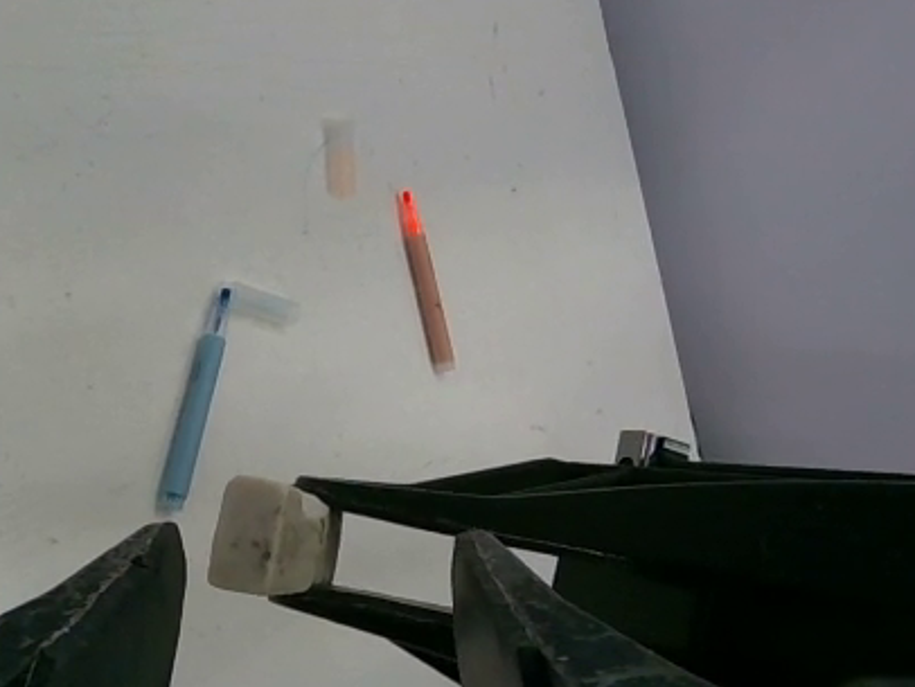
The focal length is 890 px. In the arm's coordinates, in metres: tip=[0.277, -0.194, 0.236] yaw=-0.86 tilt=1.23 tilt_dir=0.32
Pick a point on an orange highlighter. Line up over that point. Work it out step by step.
Orange highlighter: pixel (415, 246)
Spot straight below the gripper: (264, 549)
Gap right in the image ≈ 0.269 m
Gap up in the image ≈ 0.192 m
Image right, in the arm's axes = (cos(yaw), sin(yaw)) = (cos(-0.86), sin(-0.86)) = (0.652, -0.758)
Image up, in the arm's axes = (-sin(yaw), cos(yaw)) = (0.758, 0.652)
Move = gap right × image right + gap up × image up = 0.269 × (0.652, -0.758) + 0.192 × (0.758, 0.652) = (0.321, -0.079) m
Target = tip + move = (0.277, -0.194) + (0.321, -0.079) = (0.598, -0.273) m
Length of the move = √(0.321² + (-0.079)²) = 0.331 m
Lined up before the move (within 0.02 m)? 0.331 ≥ 0.02, so no
